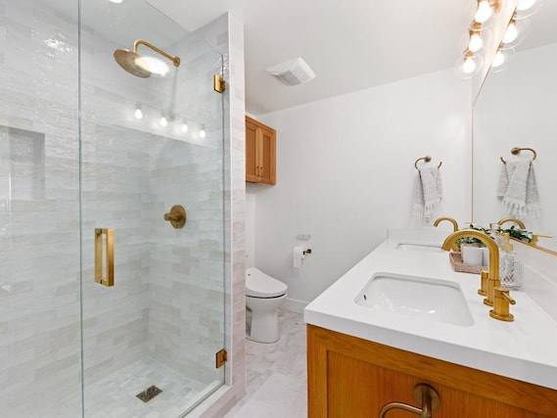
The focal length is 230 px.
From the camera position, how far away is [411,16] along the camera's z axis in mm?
1380

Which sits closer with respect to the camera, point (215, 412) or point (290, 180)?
point (215, 412)

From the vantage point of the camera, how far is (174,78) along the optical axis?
58.5 inches

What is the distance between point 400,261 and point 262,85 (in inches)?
76.4

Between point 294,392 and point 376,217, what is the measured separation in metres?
1.54

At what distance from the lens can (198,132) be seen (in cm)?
150

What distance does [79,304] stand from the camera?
1.48 metres

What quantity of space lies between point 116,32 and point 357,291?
180 centimetres

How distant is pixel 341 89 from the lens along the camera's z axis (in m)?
2.26

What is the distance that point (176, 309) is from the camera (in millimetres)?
1561

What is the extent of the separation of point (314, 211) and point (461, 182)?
1.33m

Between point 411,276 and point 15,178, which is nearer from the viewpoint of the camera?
point 411,276

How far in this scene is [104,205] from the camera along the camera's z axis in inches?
57.9

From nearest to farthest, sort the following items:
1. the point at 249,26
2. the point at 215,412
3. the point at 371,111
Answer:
the point at 215,412 < the point at 249,26 < the point at 371,111

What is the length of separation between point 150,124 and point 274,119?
5.24ft

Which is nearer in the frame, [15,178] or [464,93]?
[15,178]

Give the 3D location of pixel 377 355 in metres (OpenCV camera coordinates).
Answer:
(0.26, 0.38, 0.59)

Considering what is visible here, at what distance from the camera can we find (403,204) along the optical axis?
2057 mm

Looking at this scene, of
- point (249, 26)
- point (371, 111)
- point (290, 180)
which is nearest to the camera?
point (249, 26)

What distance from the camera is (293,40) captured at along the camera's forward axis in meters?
1.63

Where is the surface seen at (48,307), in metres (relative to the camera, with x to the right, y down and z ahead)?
(-1.28, 0.55, 1.37)

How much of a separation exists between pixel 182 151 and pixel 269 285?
4.43 ft

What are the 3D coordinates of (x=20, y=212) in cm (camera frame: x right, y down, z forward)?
(-135, 2, 129)
